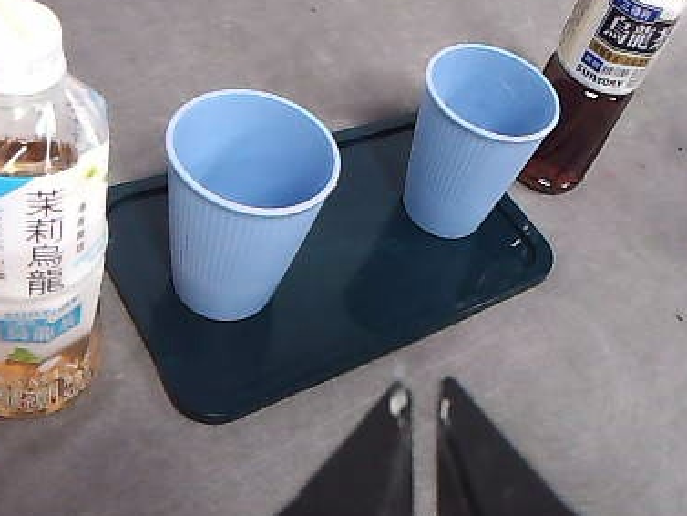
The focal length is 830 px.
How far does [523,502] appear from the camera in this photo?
3.40 inches

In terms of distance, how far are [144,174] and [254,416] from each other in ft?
0.57

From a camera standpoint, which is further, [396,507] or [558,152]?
[558,152]

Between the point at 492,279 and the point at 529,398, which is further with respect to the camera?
the point at 492,279

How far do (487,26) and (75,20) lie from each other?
339 millimetres

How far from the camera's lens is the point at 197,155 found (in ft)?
1.41

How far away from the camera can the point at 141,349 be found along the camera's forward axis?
45.4cm

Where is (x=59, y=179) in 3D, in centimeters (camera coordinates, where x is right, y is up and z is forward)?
(-9.5, 2.7, 28.9)

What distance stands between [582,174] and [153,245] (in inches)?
11.96

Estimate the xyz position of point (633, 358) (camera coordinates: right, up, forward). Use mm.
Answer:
(186, -65, 523)

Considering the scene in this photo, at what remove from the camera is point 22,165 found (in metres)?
0.28

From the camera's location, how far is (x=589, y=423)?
485 millimetres

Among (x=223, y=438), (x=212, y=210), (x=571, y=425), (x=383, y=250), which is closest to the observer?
(x=212, y=210)

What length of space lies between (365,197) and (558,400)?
0.18 meters

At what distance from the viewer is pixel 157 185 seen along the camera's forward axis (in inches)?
20.15

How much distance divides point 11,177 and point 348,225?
274 millimetres

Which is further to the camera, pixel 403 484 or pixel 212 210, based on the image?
pixel 212 210

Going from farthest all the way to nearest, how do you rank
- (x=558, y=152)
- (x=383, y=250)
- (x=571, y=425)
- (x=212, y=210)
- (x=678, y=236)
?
(x=678, y=236), (x=558, y=152), (x=383, y=250), (x=571, y=425), (x=212, y=210)

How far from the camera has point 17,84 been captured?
273 millimetres

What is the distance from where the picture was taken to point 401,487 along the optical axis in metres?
0.10

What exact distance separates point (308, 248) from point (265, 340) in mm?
71

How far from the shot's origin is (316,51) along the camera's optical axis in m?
0.64

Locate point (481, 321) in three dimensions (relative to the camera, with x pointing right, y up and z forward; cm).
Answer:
(8.6, -4.0, 51.4)
